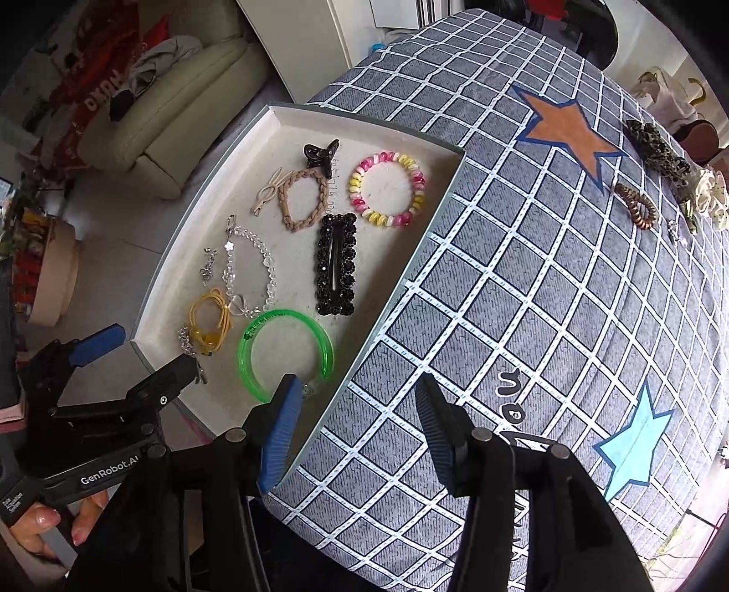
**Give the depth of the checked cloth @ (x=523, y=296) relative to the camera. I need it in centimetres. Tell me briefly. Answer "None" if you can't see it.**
19.3 cm.

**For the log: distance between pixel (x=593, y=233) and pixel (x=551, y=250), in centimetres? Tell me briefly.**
It's about 6.0 cm.

